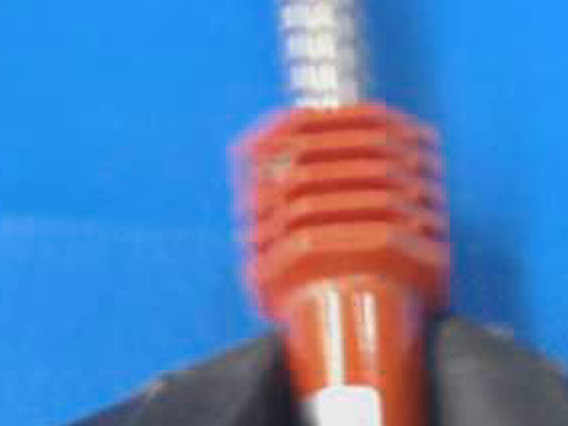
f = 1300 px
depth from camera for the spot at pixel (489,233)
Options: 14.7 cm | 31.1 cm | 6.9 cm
14.7 cm
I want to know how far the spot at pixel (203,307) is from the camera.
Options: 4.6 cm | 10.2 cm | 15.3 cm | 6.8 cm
15.3 cm
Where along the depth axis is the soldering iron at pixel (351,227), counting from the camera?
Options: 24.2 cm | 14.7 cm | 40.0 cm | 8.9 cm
14.7 cm
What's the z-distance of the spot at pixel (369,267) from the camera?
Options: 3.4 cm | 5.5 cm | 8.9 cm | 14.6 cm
14.6 cm
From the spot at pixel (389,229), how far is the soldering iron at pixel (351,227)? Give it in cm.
0.4 cm
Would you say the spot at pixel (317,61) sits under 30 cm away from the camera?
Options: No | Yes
Yes
